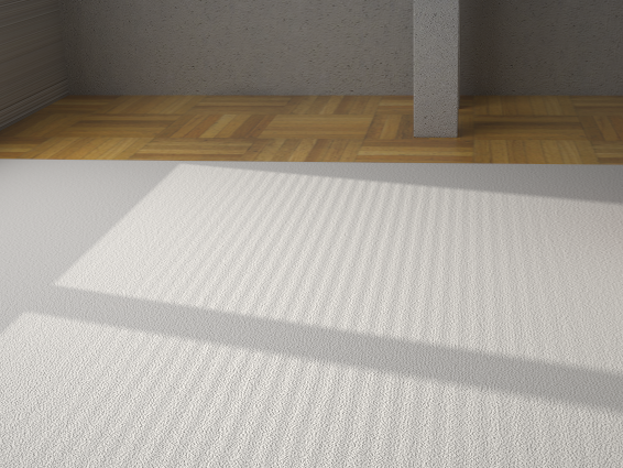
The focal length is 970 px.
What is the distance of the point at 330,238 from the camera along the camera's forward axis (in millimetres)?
3204

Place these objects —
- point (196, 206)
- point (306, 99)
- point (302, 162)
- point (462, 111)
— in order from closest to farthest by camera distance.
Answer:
1. point (196, 206)
2. point (302, 162)
3. point (462, 111)
4. point (306, 99)

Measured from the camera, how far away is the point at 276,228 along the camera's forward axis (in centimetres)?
332

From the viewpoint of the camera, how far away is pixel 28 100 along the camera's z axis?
514 centimetres

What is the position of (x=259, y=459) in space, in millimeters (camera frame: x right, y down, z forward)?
(-105, 456, 1985)

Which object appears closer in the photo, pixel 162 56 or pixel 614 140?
pixel 614 140

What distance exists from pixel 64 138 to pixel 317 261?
2.10 meters

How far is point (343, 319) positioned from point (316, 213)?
0.91 meters

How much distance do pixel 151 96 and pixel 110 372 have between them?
11.1 feet

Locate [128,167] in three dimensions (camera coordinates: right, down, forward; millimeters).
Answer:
(-771, -279, 4110)

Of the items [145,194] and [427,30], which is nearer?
[145,194]

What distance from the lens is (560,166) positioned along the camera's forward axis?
3.91 meters

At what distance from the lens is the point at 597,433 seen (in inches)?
79.8

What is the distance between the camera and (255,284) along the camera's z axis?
2.85m

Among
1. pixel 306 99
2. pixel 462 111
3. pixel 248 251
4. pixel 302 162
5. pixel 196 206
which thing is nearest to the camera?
pixel 248 251

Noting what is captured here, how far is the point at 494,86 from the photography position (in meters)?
5.25

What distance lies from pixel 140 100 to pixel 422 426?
12.3 feet

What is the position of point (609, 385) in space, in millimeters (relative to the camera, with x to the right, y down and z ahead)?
(679, 346, 2212)

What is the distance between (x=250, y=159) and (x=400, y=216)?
1010mm

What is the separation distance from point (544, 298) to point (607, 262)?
1.16ft

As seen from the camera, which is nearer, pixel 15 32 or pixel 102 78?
pixel 15 32

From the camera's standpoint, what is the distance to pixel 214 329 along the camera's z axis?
2.58 metres

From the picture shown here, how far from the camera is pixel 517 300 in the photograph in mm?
2682
